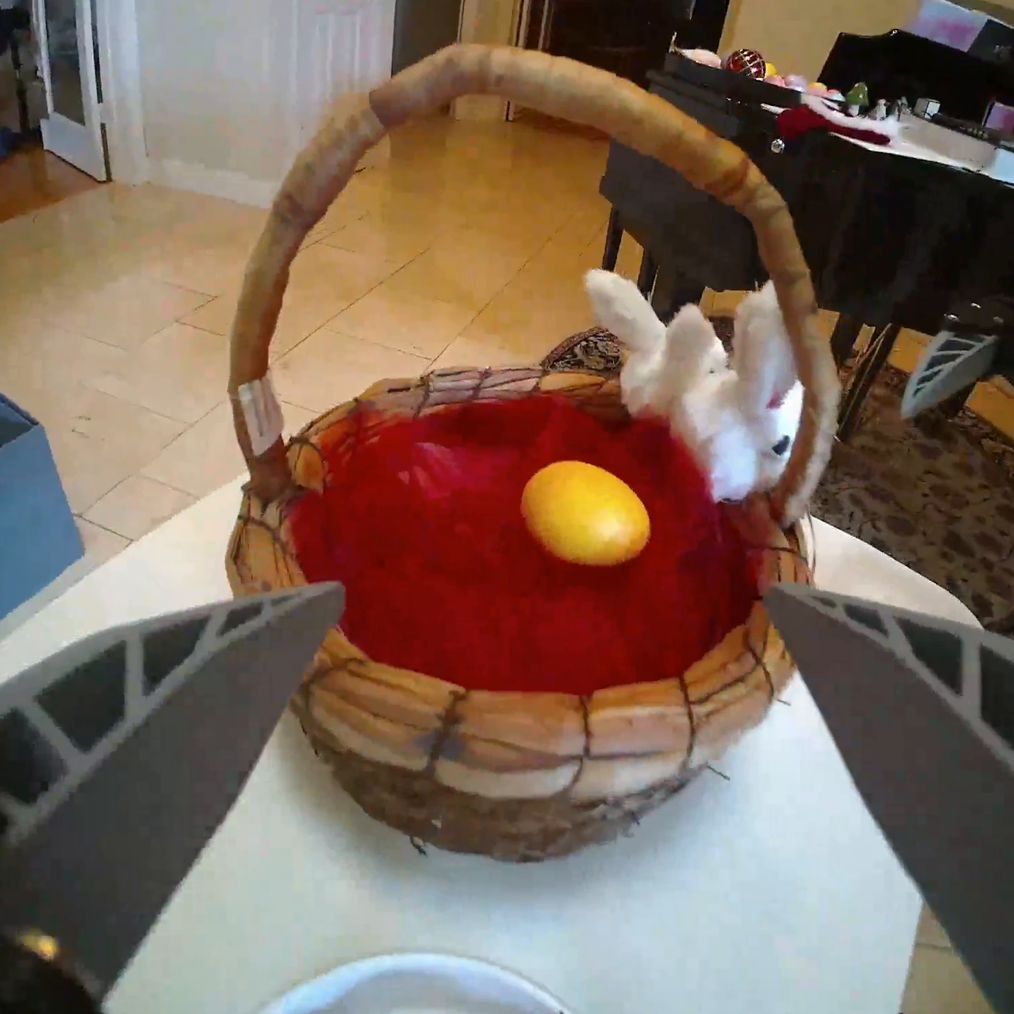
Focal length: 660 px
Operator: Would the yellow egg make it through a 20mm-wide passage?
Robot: Nope.
